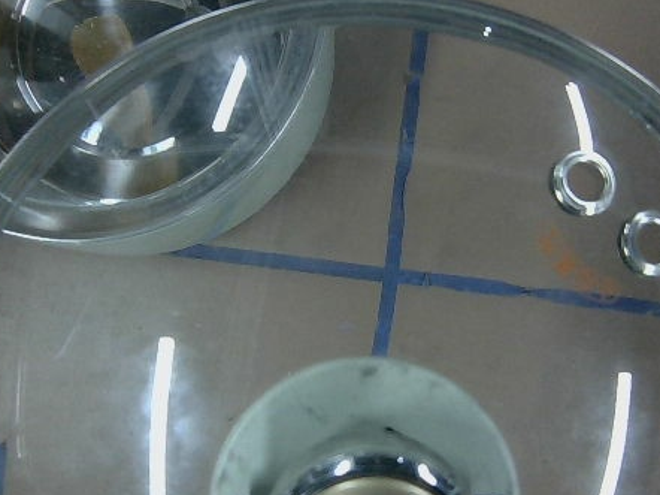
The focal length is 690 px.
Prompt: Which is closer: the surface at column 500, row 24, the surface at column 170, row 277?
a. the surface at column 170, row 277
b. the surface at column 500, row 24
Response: b

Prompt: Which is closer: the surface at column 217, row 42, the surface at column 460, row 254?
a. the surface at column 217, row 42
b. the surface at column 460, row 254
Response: a

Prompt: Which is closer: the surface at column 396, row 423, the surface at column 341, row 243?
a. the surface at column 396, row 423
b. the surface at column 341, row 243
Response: a

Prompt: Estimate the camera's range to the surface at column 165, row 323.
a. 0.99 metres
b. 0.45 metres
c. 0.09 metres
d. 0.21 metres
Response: b

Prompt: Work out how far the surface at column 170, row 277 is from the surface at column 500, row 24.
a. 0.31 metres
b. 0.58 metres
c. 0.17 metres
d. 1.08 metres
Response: a

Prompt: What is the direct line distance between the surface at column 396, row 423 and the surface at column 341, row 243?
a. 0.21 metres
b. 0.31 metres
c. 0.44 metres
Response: b

